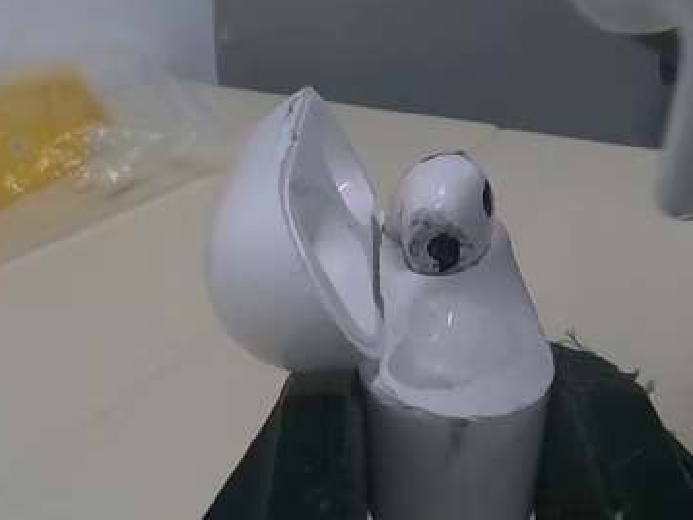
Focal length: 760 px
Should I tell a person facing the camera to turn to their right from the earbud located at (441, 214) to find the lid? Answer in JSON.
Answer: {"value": "yes"}
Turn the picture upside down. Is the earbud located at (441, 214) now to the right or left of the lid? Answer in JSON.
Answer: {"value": "left"}
